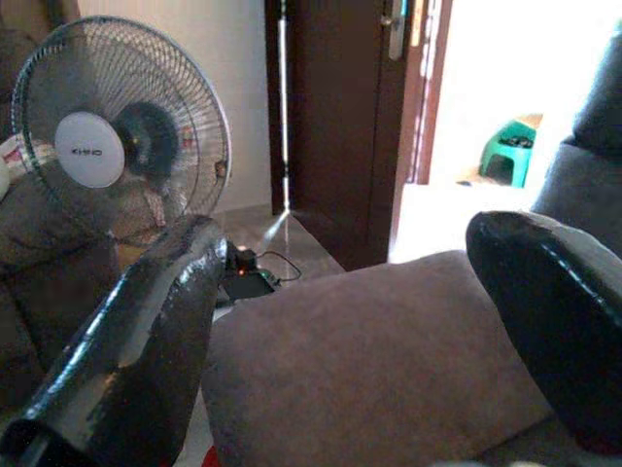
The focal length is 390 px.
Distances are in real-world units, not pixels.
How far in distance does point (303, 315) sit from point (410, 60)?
33.23 inches

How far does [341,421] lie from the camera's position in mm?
389

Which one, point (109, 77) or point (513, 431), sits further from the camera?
point (109, 77)

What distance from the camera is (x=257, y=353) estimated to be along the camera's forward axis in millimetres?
427

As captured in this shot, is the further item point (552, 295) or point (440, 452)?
point (440, 452)

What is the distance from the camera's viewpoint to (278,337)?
44.4 cm

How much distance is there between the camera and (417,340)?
0.463 meters

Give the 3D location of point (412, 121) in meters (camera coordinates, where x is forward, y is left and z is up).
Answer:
(1.125, -0.298, 0.299)

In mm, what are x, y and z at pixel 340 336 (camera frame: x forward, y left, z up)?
(450, -37, -127)

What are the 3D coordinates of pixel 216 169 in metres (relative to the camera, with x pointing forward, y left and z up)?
(0.587, 0.138, 0.083)

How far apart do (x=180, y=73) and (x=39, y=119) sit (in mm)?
243

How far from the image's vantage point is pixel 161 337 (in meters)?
0.062

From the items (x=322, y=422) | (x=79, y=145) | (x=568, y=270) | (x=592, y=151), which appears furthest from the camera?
(x=592, y=151)

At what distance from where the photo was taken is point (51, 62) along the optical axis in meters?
0.562

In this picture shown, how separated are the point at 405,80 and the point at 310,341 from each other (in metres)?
0.856

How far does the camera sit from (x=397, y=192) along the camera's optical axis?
46.78 inches

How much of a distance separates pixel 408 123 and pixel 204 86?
72.7cm

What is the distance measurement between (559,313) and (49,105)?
701 millimetres

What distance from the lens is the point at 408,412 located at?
0.412 meters

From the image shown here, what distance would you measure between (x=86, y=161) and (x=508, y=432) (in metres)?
0.642

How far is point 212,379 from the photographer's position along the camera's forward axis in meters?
0.433

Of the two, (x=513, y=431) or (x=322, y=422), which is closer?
(x=322, y=422)

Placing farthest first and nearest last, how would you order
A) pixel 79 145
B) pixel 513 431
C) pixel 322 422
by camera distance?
pixel 79 145 → pixel 513 431 → pixel 322 422
